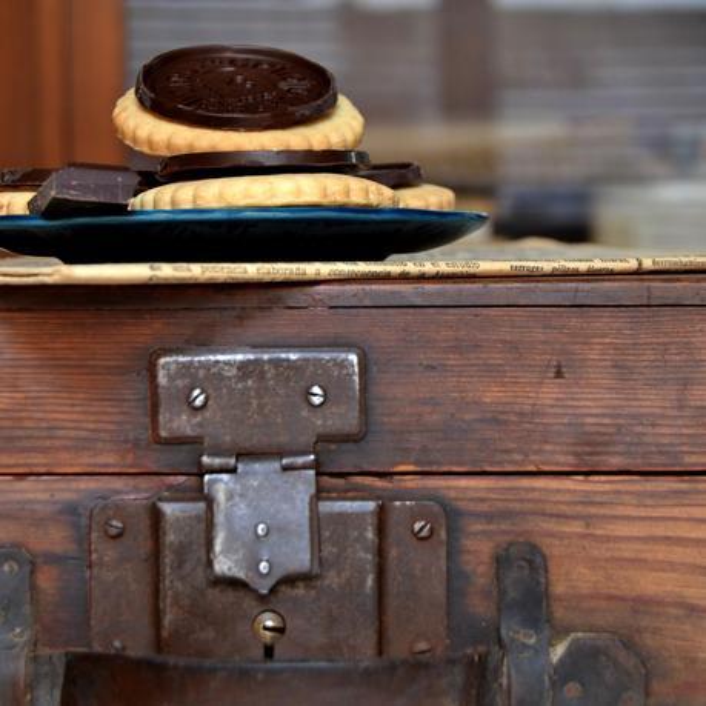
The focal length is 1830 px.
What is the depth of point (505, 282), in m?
0.461
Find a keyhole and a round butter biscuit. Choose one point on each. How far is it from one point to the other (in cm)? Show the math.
Keyhole: pixel (269, 631), depth ≈ 46.6 cm
Round butter biscuit: pixel (268, 193), depth ≈ 45.2 cm
Gap across the image ≈ 11.0 cm
Depth gap = 46.6 − 45.2 = 1.4 cm
Straight-line distance = √(gap across the image² + depth gap²) = √(11.0² + 1.4²) = 11.1 cm
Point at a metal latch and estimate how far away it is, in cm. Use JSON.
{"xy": [260, 445], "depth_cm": 46.2}
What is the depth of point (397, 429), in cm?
46.6
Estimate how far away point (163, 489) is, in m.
0.467
